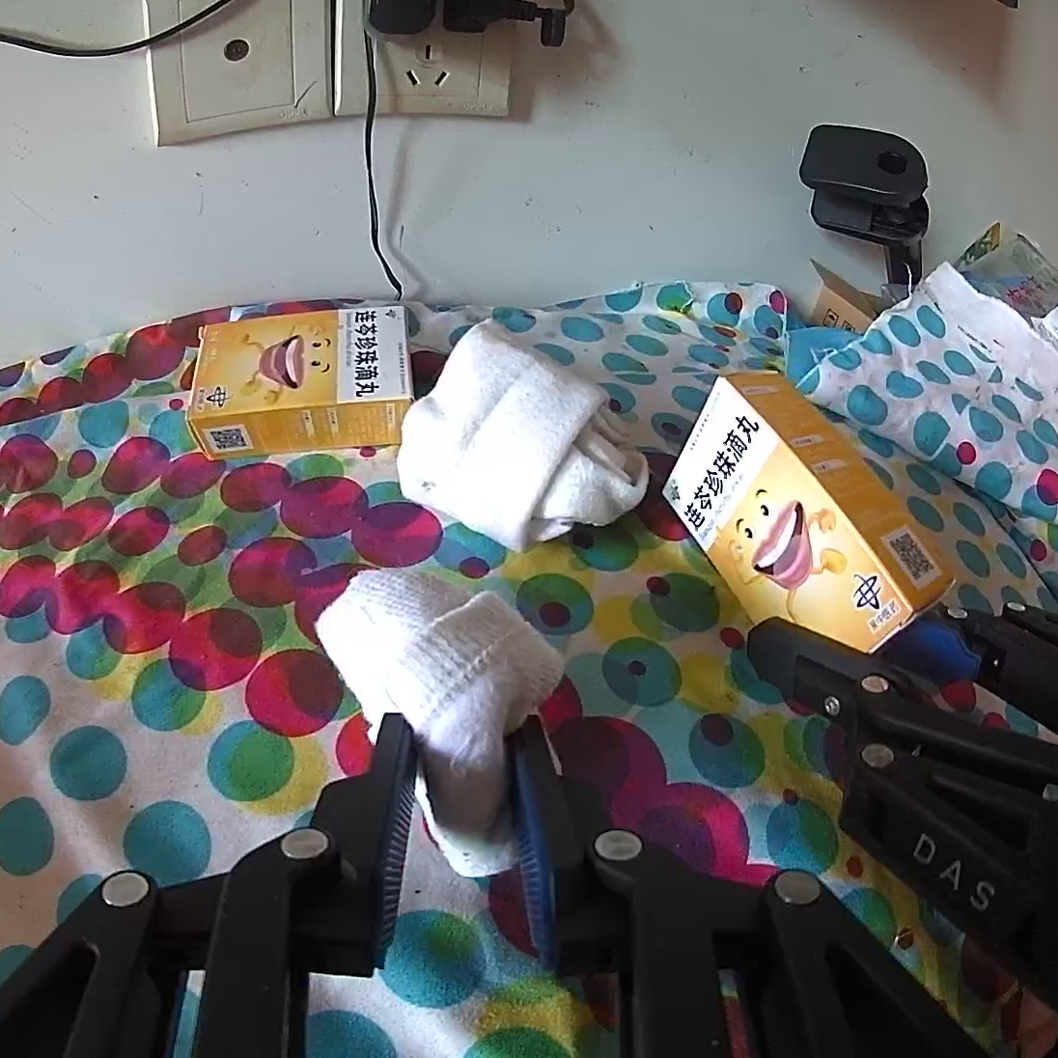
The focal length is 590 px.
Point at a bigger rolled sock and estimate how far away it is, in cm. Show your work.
Position in the image: (518, 447)
Endpoints: (426, 395), (620, 514)
Apparent size = √((620 - 426)² + (514 - 395)²) = 228 px
Real size ≈ 7.1 cm
Distance = focal length · real size / apparent size = 590 · 7.1 / 228 = 18.4 cm
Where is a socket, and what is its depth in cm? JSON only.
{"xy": [436, 66], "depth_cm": 19.8}
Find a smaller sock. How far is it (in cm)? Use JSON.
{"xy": [451, 679], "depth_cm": 10.5}
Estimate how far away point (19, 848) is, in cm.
11.9
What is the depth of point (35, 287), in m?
0.225
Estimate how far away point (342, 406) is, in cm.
20.6
